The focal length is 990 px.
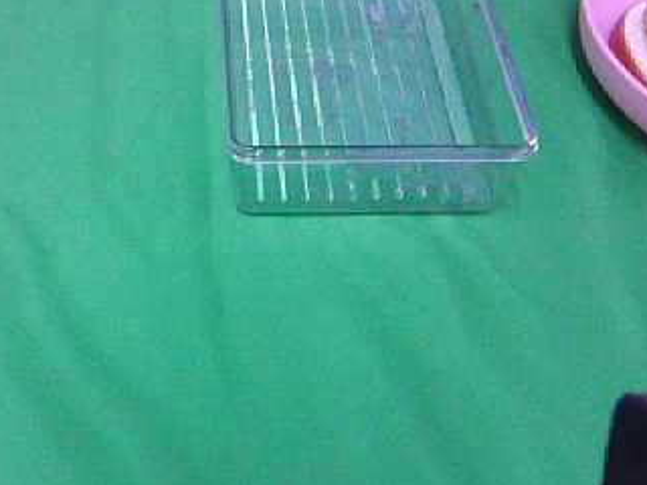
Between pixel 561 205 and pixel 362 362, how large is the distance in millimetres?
134

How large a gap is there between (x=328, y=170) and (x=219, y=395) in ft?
0.368

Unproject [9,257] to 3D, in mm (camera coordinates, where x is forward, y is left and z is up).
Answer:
(425, 137, -7)

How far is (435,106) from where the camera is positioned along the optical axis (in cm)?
51.4

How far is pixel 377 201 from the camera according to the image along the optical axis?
465 millimetres

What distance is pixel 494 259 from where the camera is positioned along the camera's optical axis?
459mm

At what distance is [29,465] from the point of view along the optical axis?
0.370 meters

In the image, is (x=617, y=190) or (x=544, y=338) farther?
(x=617, y=190)

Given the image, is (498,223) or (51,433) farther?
(498,223)

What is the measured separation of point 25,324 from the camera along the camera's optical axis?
1.332 feet

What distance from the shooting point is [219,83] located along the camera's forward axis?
1.666 feet

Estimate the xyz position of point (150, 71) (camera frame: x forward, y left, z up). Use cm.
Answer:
(50.7, 8.9, 8.8)

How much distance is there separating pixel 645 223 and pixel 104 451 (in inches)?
10.58

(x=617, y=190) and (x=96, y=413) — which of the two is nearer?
(x=96, y=413)

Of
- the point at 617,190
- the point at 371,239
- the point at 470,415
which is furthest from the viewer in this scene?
the point at 617,190

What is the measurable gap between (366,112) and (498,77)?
6.7cm

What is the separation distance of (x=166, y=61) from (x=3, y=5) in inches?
3.93

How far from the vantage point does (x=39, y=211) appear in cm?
44.3

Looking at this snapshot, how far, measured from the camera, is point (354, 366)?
16.35 inches

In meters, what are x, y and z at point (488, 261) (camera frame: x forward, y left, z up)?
(0.458, -0.072, -0.008)

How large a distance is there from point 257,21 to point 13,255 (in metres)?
0.198

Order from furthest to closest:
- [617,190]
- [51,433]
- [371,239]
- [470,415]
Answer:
[617,190] → [371,239] → [470,415] → [51,433]

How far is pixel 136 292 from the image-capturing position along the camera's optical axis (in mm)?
423
